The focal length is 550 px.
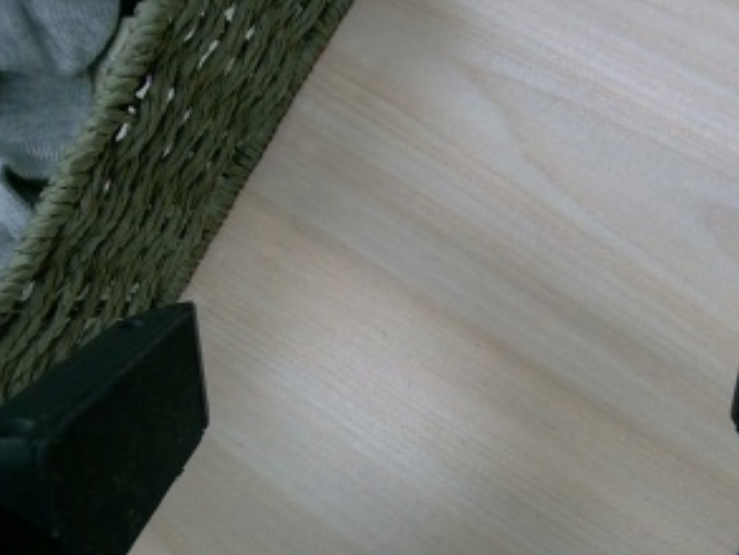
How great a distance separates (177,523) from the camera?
19.6 cm

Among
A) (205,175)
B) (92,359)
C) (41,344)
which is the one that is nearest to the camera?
(92,359)

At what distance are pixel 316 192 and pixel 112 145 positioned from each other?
0.069 m

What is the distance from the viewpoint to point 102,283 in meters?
0.157

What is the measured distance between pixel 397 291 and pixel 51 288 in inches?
3.72

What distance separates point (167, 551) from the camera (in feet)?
0.646

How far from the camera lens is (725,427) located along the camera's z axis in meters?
0.151

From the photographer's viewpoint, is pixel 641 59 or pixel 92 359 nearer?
pixel 92 359

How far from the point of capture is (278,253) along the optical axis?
0.190 metres

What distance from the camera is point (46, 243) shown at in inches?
5.19

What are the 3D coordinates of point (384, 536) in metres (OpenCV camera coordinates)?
(0.005, 0.084, 0.177)

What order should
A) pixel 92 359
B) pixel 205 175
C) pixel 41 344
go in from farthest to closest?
pixel 205 175 > pixel 41 344 > pixel 92 359

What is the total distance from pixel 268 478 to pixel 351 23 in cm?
15.6

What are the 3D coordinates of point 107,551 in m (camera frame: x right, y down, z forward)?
(-0.031, 0.033, 0.068)

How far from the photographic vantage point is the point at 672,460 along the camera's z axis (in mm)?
154

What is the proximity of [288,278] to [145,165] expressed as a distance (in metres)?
0.060

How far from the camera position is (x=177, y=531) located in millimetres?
196

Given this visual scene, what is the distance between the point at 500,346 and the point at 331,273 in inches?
2.38

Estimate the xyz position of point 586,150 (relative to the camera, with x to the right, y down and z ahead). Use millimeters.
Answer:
(67, -40, 165)

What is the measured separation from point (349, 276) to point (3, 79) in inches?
4.69

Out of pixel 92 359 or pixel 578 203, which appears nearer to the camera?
pixel 92 359

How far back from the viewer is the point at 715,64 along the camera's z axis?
0.156 metres

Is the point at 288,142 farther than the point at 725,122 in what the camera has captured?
Yes
